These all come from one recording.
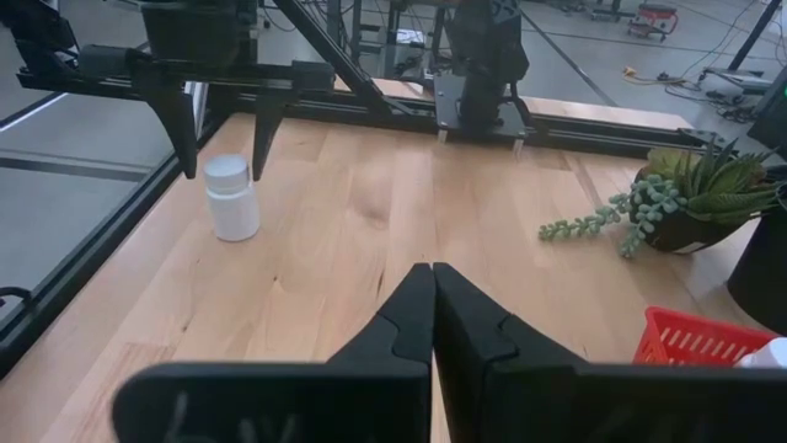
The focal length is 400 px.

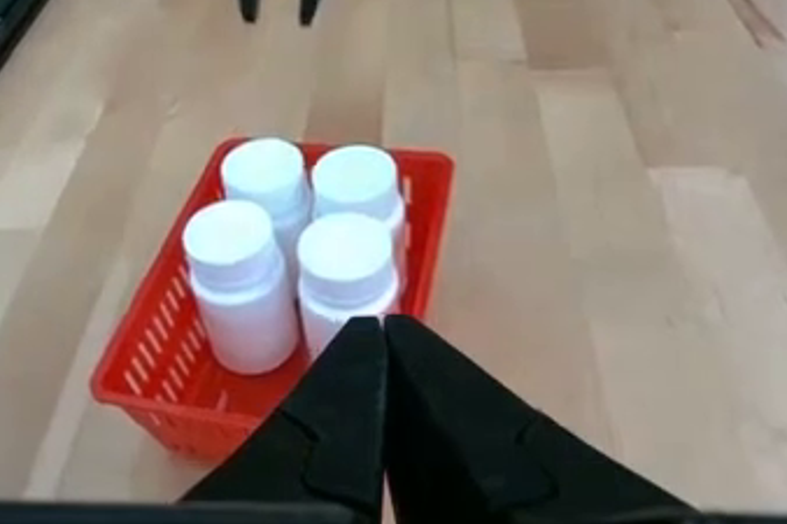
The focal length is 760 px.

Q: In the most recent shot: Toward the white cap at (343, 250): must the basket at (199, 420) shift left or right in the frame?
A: right
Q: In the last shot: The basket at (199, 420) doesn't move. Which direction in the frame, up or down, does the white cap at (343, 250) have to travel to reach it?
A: down
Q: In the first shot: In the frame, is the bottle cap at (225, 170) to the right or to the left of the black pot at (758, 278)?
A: left
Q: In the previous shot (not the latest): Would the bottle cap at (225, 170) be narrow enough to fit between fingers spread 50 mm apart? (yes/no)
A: yes
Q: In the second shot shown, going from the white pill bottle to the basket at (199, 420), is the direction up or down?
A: down
